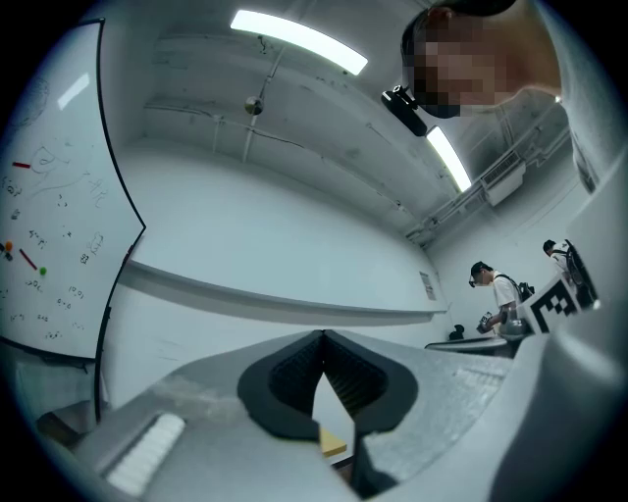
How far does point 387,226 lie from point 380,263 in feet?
3.50

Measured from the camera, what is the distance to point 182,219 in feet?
2.85

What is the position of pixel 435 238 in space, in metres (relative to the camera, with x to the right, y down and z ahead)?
(2.747, -0.327, 2.866)

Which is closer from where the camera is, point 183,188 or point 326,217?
point 183,188

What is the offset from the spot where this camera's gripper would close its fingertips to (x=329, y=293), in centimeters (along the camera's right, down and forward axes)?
(9.9, 27.9, 106.3)

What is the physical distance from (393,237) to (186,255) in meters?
2.77

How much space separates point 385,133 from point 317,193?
119.2 centimetres

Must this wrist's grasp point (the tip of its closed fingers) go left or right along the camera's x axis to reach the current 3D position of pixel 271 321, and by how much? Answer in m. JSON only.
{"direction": "left", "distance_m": 0.331}

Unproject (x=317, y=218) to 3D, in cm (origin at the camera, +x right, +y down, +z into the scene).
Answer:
(1.6, -39.0, 163.0)

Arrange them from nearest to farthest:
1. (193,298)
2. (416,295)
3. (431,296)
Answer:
(193,298) → (416,295) → (431,296)

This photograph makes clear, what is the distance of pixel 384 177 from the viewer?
198.0 cm

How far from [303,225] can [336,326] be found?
3.310ft

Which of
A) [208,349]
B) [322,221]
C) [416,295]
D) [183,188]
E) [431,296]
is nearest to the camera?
[208,349]

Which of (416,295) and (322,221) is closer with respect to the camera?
(322,221)

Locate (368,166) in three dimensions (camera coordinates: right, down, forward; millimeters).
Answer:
(741, -1229, 1852)

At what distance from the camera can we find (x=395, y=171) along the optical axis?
186.9 centimetres

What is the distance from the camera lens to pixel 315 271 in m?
1.23

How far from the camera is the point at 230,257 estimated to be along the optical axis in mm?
933

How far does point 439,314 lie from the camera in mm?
2243

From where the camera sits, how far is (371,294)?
4.614ft

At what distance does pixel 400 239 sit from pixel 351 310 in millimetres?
1920

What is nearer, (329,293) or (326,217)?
(329,293)

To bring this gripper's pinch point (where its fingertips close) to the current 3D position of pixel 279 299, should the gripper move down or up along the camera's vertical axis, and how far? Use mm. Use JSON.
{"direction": "down", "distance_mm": 280}

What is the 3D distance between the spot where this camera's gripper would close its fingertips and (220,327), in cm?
103.0

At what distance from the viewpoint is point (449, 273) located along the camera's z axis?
7.940ft

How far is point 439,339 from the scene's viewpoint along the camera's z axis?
185.3 cm

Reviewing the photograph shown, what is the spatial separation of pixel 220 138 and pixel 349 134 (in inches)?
61.45
